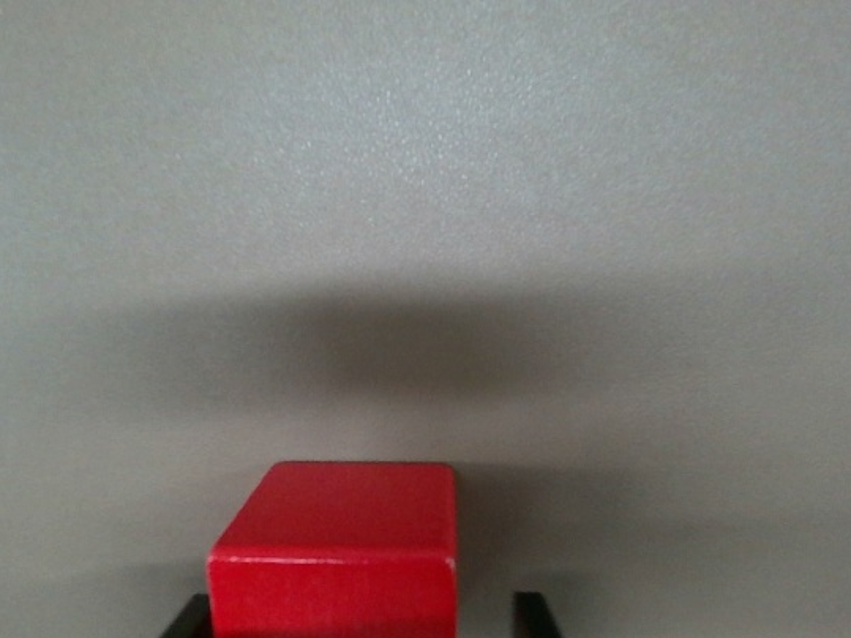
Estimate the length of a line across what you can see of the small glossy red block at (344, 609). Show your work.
Actual size ≈ 4.8 cm
Edge pixels: (213, 609), (455, 609)
Size in pixels = 455 - 213 = 242 px
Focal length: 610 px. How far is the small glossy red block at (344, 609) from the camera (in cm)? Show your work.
Distance from the camera = focal length * actual size / size in pixels = 610 * 4.8 / 242 = 12.1 cm
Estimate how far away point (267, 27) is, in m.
0.14
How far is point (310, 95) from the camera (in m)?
0.14
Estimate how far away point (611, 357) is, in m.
0.15
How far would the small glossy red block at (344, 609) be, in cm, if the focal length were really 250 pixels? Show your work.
Distance from the camera = focal length * actual size / size in pixels = 250 * 4.8 / 242 = 5.0 cm
